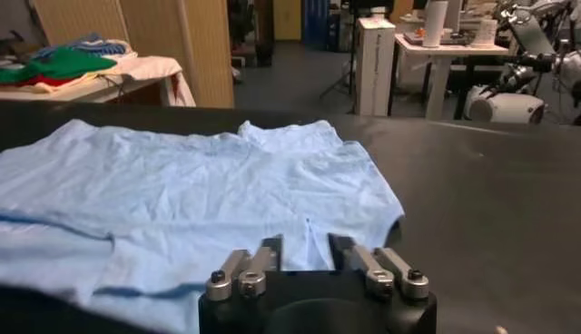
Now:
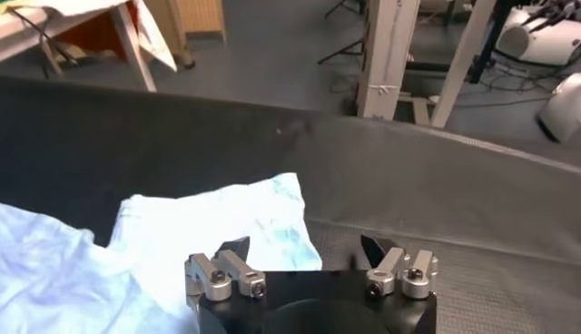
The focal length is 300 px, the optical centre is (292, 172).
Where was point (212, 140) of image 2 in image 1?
[258, 124]
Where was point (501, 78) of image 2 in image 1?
hidden
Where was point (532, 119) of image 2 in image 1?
hidden
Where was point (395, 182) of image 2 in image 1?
[369, 135]
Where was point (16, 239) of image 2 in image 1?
[156, 158]
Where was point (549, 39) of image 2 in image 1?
[508, 108]
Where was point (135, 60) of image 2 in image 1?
hidden
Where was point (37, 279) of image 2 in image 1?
[174, 169]
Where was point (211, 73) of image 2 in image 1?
hidden
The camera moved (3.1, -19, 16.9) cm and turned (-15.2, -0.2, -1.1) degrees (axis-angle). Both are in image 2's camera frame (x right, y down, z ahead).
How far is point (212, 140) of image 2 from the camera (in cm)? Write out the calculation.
Same point in image 1: (258, 124)
Lens distortion: small
Corrected for the turn = (258, 124) rotated by (15.2, 0.2, 1.1) degrees = (258, 36)
Parallax in y = 36 - 140 = -104 px
Pixels from centre = 36 - 172 = -136 px
Depth = (focal length · move down - pixels from centre · move ahead) / parallax = (300 · (-19) - (-136) · 16.9) / (-104) = (-5700 - (-2298.4)) / (-104) = -3401.6 / (-104) = 32.7 cm
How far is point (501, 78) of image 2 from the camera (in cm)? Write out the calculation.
Same point in image 1: hidden, so can't triangulate
Depth by eye ≈ 195.6 cm
